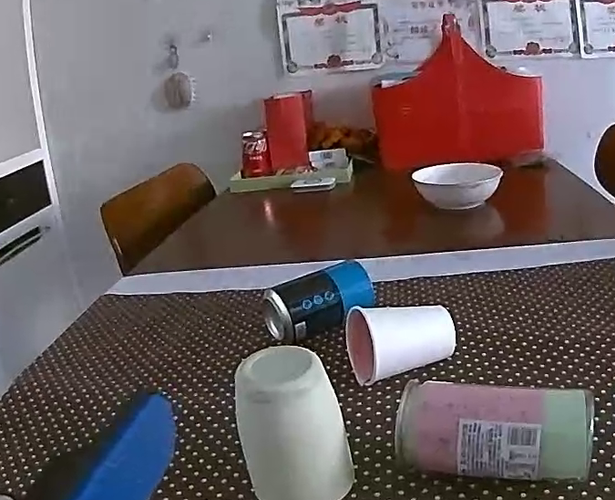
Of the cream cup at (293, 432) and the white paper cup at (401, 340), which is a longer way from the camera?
The white paper cup.

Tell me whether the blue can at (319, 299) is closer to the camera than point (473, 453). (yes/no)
No.

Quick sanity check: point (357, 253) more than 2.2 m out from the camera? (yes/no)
No.

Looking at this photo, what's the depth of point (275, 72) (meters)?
1.551 m.

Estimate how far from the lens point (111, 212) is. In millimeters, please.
1110 mm.

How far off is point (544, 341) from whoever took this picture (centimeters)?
53.4 cm.

